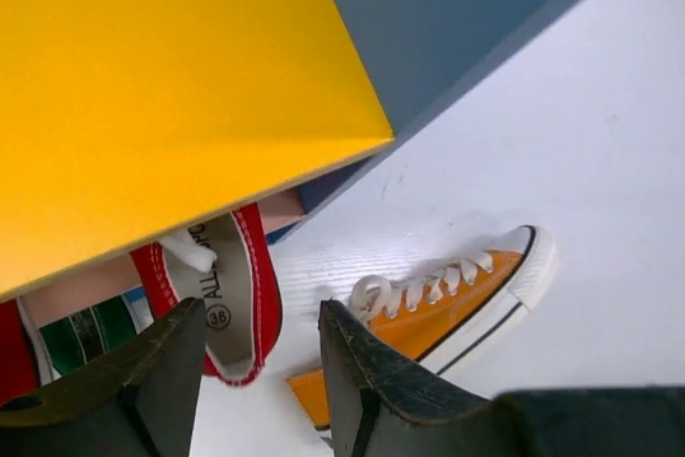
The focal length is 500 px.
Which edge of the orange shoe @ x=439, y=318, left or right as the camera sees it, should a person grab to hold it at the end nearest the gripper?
Left
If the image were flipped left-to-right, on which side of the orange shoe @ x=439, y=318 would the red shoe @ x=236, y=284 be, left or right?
Right
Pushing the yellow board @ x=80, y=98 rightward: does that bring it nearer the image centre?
Yes
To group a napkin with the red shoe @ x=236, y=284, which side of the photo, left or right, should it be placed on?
Left
